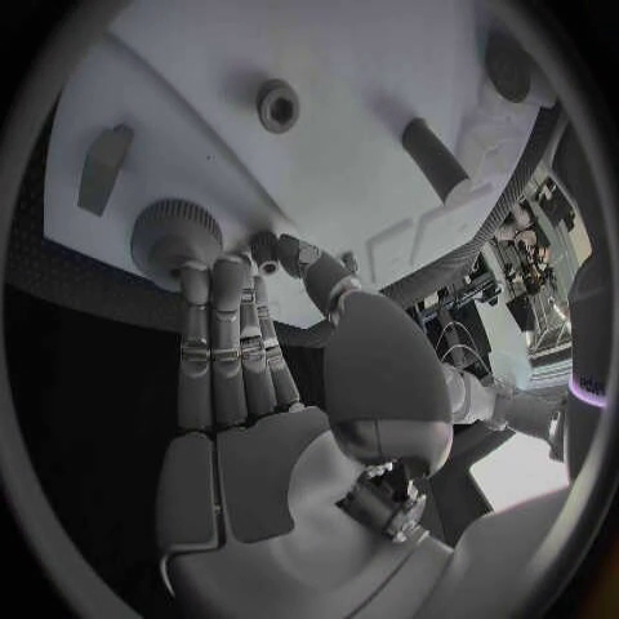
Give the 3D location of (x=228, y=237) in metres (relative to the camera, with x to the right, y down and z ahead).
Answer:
(-0.052, -0.040, 0.110)

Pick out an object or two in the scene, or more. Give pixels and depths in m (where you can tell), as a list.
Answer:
- dark peg (435, 159): 0.051 m
- ring (277, 105)
- board (348, 53)

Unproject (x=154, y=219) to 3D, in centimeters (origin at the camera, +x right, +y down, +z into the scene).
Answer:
(-8.0, -3.8, 6.7)

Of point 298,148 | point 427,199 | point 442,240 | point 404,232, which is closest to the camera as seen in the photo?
point 298,148

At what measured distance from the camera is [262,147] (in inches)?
2.38

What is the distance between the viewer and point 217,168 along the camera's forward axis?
6.9 centimetres

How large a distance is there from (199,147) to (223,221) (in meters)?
0.043

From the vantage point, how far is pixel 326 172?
3.19 inches

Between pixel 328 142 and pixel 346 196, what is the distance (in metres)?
0.038

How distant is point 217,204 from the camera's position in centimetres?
8.6

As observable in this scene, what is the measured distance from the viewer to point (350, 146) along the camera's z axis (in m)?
0.071

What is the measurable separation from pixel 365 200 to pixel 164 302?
19.3 cm

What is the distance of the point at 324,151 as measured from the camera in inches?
2.77

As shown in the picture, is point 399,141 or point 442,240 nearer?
point 399,141

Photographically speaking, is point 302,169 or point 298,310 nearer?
point 302,169

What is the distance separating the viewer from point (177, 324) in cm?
18.6

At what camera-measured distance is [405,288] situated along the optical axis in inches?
14.59

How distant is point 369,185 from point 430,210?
0.093 meters
